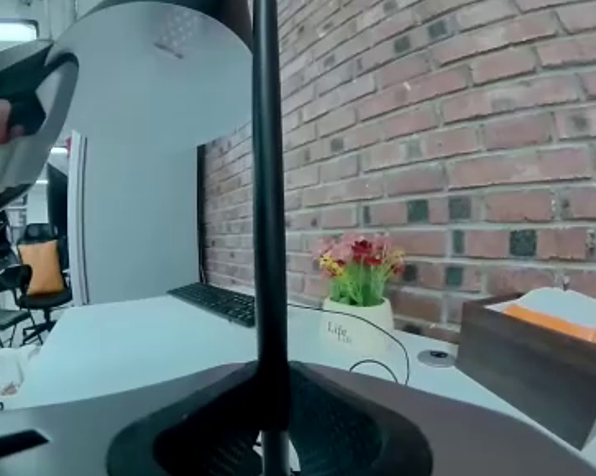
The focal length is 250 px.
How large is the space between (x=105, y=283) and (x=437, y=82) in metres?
1.187

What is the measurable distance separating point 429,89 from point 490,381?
478mm

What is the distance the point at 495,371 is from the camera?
23.0cm

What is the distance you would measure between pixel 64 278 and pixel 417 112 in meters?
3.123

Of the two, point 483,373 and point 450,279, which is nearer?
point 483,373

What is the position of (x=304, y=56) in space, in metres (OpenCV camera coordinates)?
(0.027, -0.528, 0.635)

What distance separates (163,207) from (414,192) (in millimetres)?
956

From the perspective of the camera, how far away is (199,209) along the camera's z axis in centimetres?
115.9

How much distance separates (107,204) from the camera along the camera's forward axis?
2.673 feet

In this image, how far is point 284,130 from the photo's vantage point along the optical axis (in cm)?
71.2

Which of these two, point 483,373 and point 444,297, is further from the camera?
point 444,297

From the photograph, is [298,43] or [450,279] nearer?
[450,279]

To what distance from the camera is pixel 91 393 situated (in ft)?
0.732

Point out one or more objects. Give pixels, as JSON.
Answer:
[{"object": "shade", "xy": [165, 20]}]

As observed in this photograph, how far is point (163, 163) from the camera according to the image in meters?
0.969

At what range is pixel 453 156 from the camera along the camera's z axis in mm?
388

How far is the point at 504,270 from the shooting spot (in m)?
0.334

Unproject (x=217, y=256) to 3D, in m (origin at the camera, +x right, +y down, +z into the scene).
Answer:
(-0.360, 0.084, 1.073)
